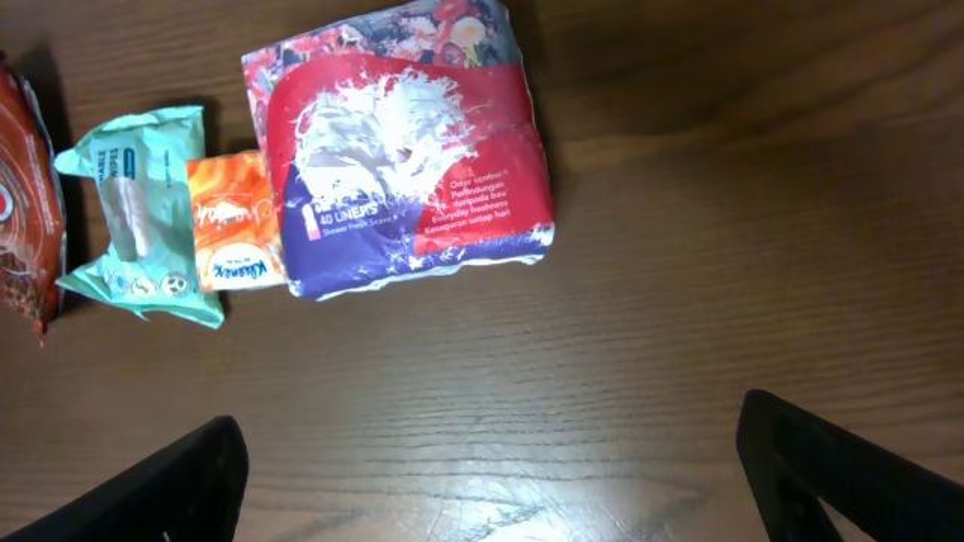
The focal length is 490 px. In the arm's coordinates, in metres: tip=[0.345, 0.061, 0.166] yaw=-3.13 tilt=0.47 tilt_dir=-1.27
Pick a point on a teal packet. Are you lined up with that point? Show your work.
Teal packet: pixel (136, 151)
Spot straight below the gripper: (525, 338)
Offset right in the picture: about -0.207 m
Offset up in the picture: about 0.100 m
Picture right, in the arm's axes = (cos(yaw), sin(yaw)) = (cos(-3.13), sin(-3.13)) = (-1.000, -0.012)
Picture up, in the arm's axes = (-sin(yaw), cos(yaw)) = (0.012, -1.000)
Move = offset right * picture right + offset up * picture up = -0.207 * (-1.000, -0.012) + 0.100 * (0.012, -1.000) = (0.208, -0.098) m
Goal = tip + move = (0.345, 0.061) + (0.208, -0.098) = (0.553, -0.037) m
Length of the move = sqrt(0.208^2 + (-0.098)^2) = 0.230 m
Lined up (within 0.02 m)? 0.230 >= 0.02, so no
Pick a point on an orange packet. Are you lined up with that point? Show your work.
Orange packet: pixel (232, 204)
Spot straight below the gripper: (525, 338)
Offset right in the picture: about -0.151 m
Offset up in the picture: about 0.072 m
Picture right, in the arm's axes = (cos(yaw), sin(yaw)) = (cos(-3.13), sin(-3.13)) = (-1.000, -0.012)
Picture up, in the arm's axes = (-sin(yaw), cos(yaw)) = (0.012, -1.000)
Move = offset right * picture right + offset up * picture up = -0.151 * (-1.000, -0.012) + 0.072 * (0.012, -1.000) = (0.152, -0.070) m
Goal = tip + move = (0.345, 0.061) + (0.152, -0.070) = (0.497, -0.009) m
Length of the move = sqrt(0.152^2 + (-0.070)^2) = 0.167 m
Lined up (within 0.02 m)? 0.167 >= 0.02, so no
